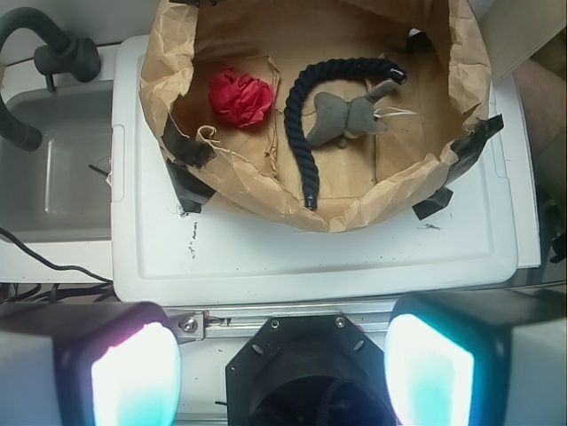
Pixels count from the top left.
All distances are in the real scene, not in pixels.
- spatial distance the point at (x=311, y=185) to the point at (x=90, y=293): 0.263 meters
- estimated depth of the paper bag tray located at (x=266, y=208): 0.186 meters
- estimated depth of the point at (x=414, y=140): 0.288 meters
